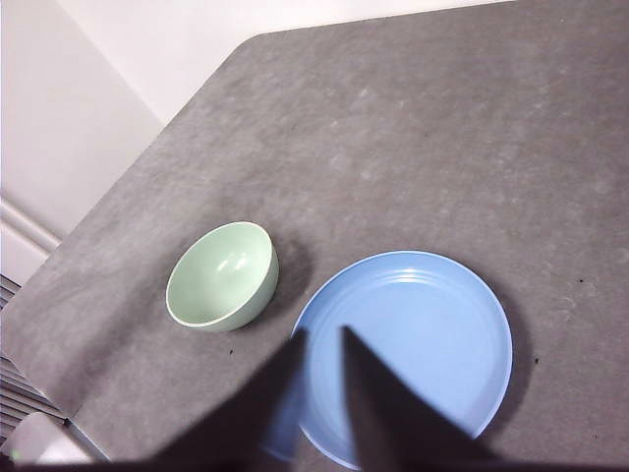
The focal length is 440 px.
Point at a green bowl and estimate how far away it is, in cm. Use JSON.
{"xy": [223, 280], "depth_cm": 55.5}
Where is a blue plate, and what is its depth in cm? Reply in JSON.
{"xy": [423, 310], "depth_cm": 41.5}
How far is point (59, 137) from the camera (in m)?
1.317
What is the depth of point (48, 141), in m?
1.307
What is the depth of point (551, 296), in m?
0.378
